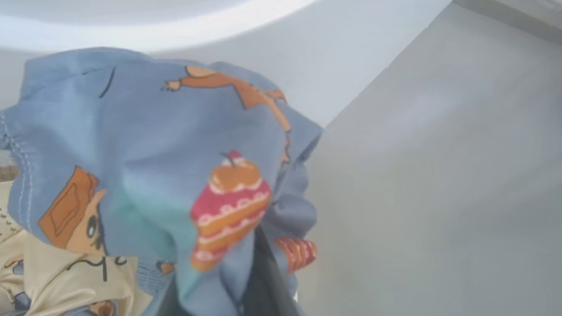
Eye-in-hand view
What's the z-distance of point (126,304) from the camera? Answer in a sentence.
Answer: I'd say 0.251m.
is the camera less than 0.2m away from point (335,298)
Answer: No.
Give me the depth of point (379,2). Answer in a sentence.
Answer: I'd say 0.221m.
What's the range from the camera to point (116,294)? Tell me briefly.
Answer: Estimated at 0.245m.
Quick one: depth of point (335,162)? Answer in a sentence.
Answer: The camera is 0.556m from point (335,162).
